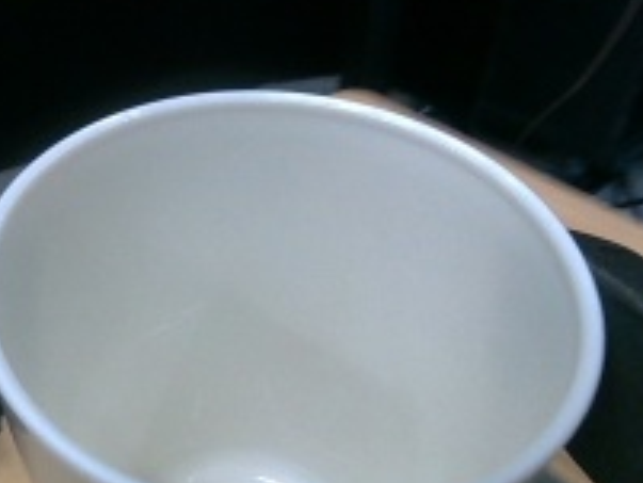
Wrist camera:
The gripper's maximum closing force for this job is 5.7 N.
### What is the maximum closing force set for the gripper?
5.7 N

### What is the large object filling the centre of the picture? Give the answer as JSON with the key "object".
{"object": "cup"}

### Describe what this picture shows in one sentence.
A slightly blurry close-up looks down into a white, seemingly empty cup on a light brown surface, with a dark background behind it.

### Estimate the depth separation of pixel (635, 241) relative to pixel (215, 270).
13.9 inches

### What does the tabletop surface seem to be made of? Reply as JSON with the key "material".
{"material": "wood or wood-look laminate"}

